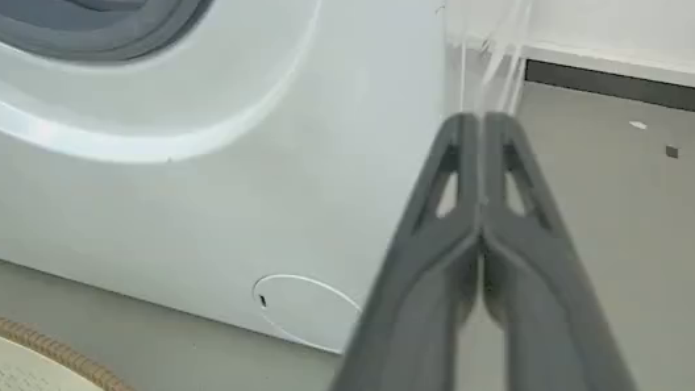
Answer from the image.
Prompt: what is distance of the surface at (157, 250) to the camera
Response: 62.8 centimetres.

Prompt: How much extra distance from the camera does the surface at (529, 84) have compared with the surface at (129, 115)?
Response: 42.1 centimetres.

Prompt: Tell me the distance between the camera and the surface at (215, 254).
Response: 59.8 centimetres.

